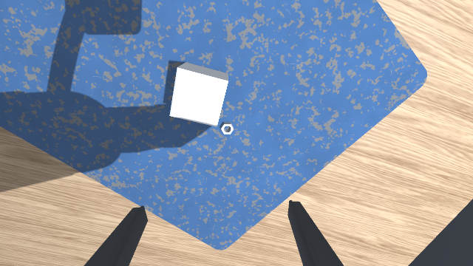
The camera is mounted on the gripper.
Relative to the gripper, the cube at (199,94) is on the left.
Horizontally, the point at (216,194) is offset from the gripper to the left.
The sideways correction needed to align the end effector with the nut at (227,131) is three millimetres to the right.
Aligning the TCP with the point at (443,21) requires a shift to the right.
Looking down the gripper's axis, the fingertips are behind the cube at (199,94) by one hundred six millimetres.
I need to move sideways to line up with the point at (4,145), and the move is two hundred sixty-eight millimetres to the left.
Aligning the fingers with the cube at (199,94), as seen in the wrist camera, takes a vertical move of thirty-five millimetres up.
